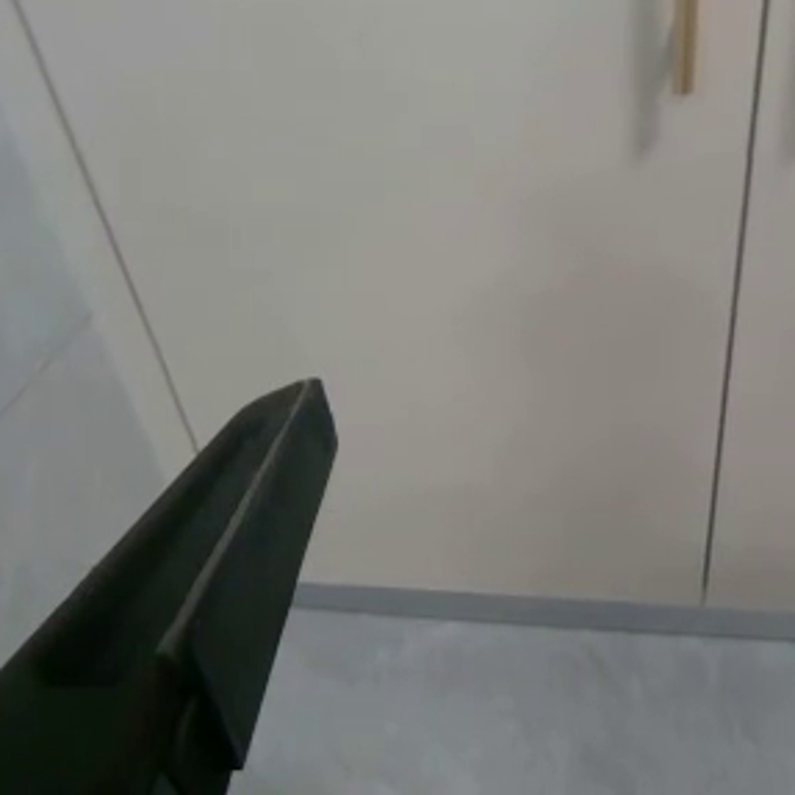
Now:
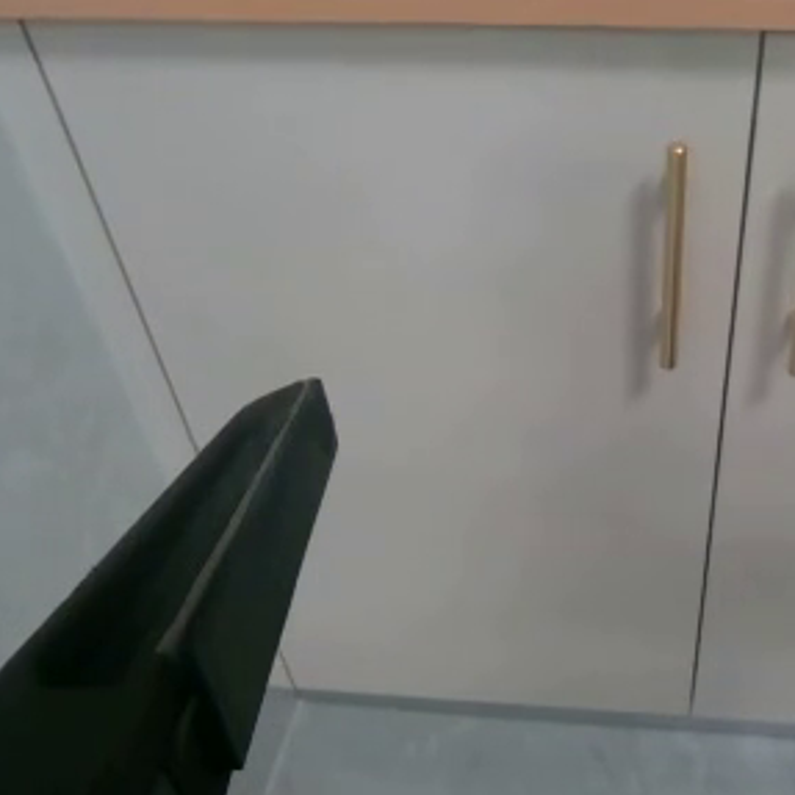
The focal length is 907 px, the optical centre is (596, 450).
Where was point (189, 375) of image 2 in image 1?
[108, 143]
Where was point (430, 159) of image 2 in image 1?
out of view
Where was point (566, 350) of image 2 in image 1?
[558, 90]
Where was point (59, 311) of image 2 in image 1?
out of view
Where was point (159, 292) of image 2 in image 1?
[64, 21]
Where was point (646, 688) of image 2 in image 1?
[652, 571]
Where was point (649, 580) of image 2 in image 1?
[657, 422]
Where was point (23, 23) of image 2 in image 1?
out of view
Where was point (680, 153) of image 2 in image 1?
out of view
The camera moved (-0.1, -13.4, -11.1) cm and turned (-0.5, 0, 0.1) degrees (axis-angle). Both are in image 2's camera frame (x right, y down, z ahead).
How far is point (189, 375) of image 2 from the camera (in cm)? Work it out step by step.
Match in image 1: (108, 143)
Lens distortion: small
Without the rotation = (108, 143) rotated by (0.5, 0, -0.1) degrees = (106, 135)
Parallax in y = 135 - 375 = -240 px
Pixels from centre = 135 - 450 = -315 px
Depth = (focal length · move down - pixels from centre · move ahead) / parallax = (907 · (-13.4) - (-315) · (-11.1)) / (-240) = (-12153.8 - 3496.5) / (-240) = -15650.3 / (-240) = 65.2 cm
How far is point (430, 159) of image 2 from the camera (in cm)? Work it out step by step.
Match in image 1: out of view, so can't triangulate
Estimated depth ≈ 51.5 cm
